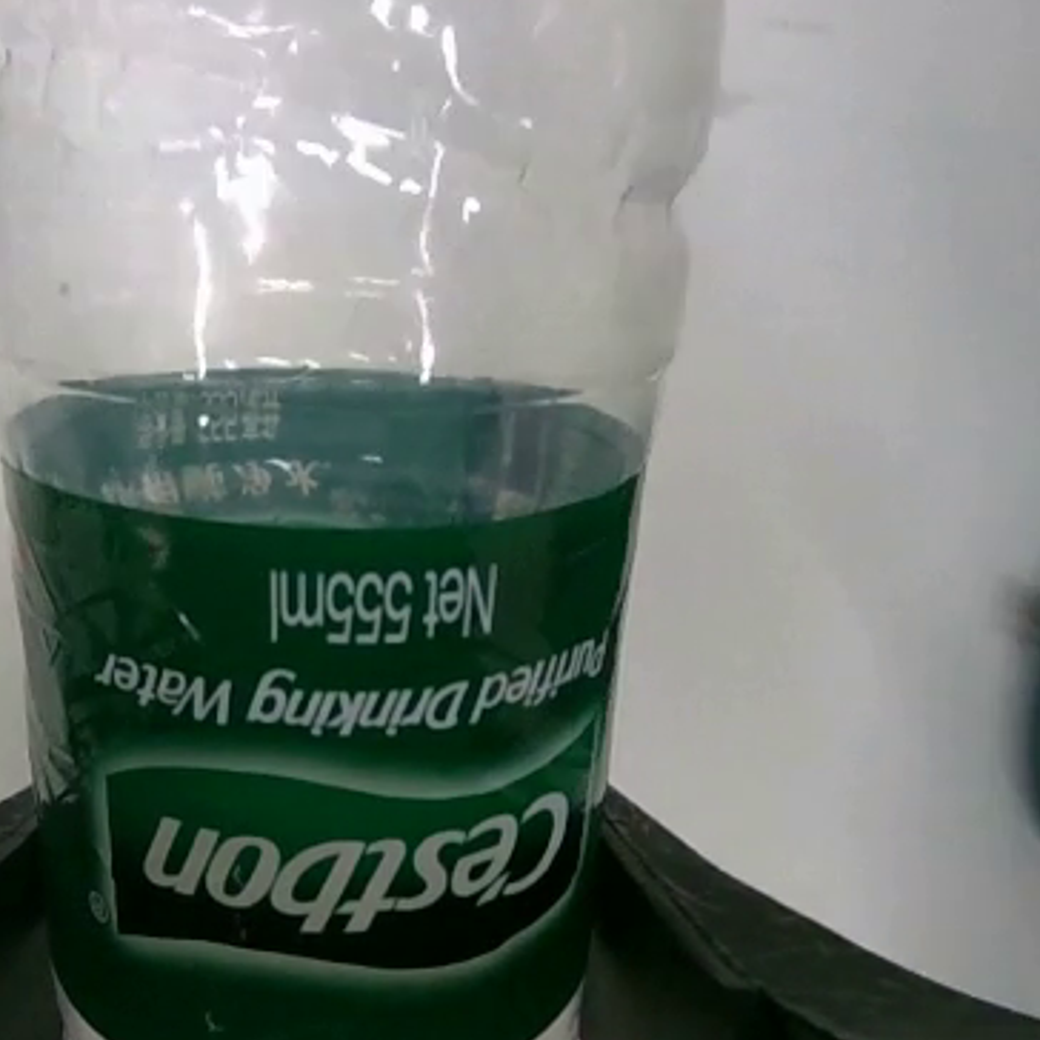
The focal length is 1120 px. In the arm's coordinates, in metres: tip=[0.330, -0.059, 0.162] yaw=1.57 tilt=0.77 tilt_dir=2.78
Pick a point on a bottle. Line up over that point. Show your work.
Bottle: at (304, 910)
Spot straight below the gripper: (325, 798)
Gap right in the image ≈ -0.016 m
Gap up in the image ≈ 0.004 m
Image right, in the arm's axes = (cos(yaw), sin(yaw)) = (cos(1.57), sin(1.57)) = (0.001, 1.000)
Image up, in the arm's axes = (-sin(yaw), cos(yaw)) = (-1.000, 0.001)
Move = gap right × image right + gap up × image up = -0.016 × (0.001, 1.000) + 0.004 × (-1.000, 0.001) = (-0.004, -0.016) m
New position = tip + move = (0.330, -0.059) + (-0.004, -0.016) = (0.326, -0.075) m
Distance to move = √((-0.004)² + (-0.016)²) = 0.016 m
Lined up before moving (within 0.02 m)? 0.016 < 0.02, so yes
